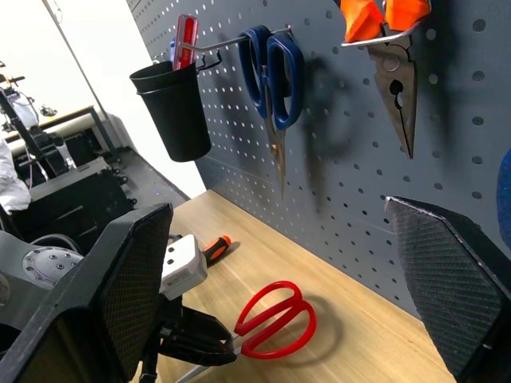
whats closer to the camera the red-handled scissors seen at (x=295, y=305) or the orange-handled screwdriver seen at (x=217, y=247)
red-handled scissors
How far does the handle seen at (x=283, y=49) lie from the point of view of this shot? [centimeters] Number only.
22
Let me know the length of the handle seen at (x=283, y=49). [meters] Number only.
0.07
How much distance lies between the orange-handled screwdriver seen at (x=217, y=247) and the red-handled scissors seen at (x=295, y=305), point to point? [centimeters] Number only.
18
